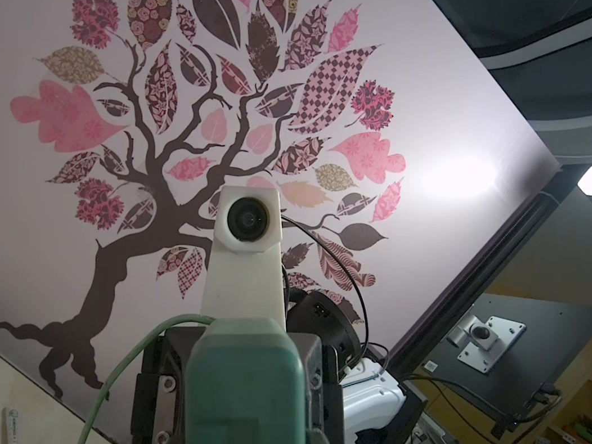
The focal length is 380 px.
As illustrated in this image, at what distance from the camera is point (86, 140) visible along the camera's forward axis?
2.018 feet

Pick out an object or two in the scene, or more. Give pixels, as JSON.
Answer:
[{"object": "thin green cable", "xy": [80, 443]}]

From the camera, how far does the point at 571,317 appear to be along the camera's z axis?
27.21 inches

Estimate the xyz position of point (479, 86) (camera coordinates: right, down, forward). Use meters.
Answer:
(0.338, -0.237, 0.792)

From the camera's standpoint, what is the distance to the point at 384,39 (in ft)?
2.420

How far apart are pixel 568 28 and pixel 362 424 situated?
2207 millimetres

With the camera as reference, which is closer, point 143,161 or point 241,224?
point 241,224

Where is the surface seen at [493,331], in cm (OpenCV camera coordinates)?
(38.2, 20.7, 80.8)

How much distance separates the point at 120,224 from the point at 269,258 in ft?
1.753

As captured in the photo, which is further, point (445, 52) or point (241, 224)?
point (445, 52)

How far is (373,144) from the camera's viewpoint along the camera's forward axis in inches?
29.53

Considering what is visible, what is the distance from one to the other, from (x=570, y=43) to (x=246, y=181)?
2009 millimetres

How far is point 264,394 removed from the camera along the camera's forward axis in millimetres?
79

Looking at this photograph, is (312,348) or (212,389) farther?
(312,348)

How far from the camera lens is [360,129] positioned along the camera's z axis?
2.432 feet

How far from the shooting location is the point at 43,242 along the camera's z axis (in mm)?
606

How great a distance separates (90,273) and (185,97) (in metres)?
0.341

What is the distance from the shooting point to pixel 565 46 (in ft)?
6.712
